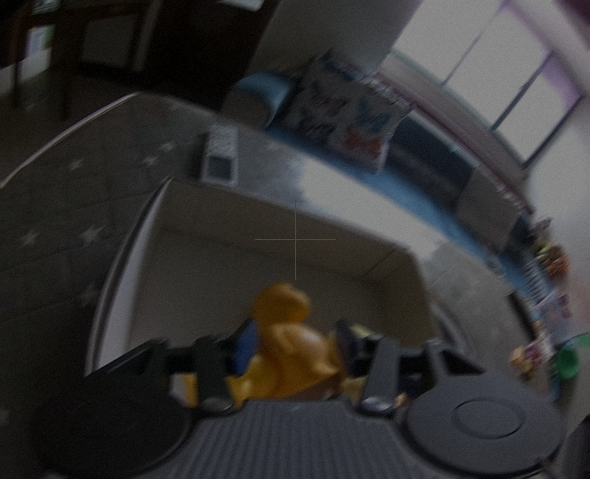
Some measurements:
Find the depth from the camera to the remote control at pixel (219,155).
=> 35.3 cm
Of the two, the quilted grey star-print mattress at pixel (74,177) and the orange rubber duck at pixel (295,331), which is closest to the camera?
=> the orange rubber duck
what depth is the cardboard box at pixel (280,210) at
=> 24.7 cm
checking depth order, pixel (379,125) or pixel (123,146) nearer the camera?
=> pixel (123,146)
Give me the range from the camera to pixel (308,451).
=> 4.4 cm
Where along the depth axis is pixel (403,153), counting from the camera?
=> 165.1 cm
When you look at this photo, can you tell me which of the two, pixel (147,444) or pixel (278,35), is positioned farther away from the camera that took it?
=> pixel (278,35)
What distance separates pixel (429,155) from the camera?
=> 163.6 cm
